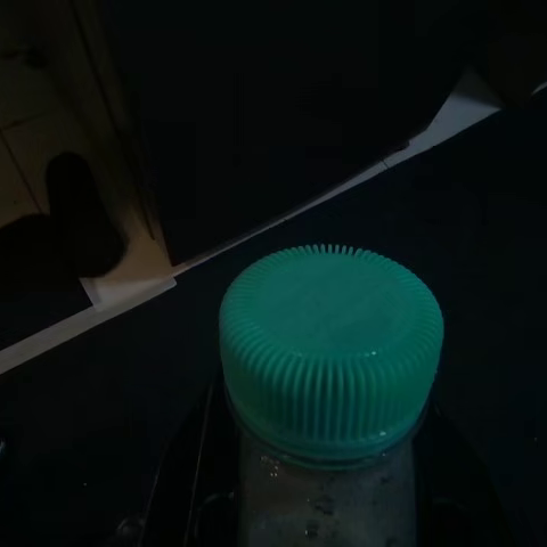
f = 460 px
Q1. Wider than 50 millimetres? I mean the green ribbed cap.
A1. No.

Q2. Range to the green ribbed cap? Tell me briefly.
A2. Looks like 62 millimetres.

